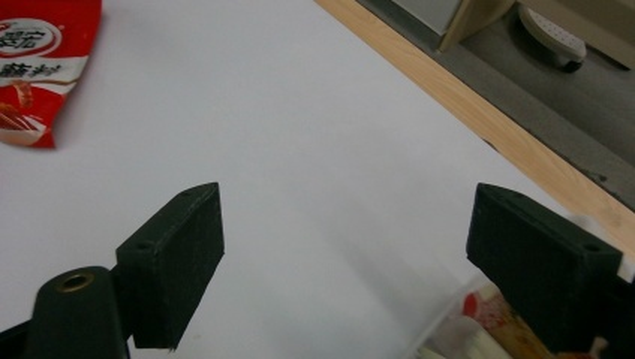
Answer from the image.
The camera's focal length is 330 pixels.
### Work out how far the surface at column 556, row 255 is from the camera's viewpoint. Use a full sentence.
The camera depth at the surface at column 556, row 255 is 68 millimeters.

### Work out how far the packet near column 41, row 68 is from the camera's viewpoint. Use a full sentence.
The camera depth at the packet near column 41, row 68 is 331 millimeters.

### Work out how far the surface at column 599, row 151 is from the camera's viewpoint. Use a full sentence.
The camera depth at the surface at column 599, row 151 is 1280 millimeters.

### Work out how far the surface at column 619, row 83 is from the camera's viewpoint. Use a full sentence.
The camera depth at the surface at column 619, row 83 is 1530 millimeters.

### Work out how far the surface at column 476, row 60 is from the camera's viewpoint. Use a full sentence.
The camera depth at the surface at column 476, row 60 is 1480 millimeters.

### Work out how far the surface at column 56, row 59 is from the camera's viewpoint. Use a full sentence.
The camera depth at the surface at column 56, row 59 is 341 millimeters.

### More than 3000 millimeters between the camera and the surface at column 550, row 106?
No

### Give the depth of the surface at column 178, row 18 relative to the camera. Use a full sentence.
The photo places the surface at column 178, row 18 at a depth of 414 millimeters.

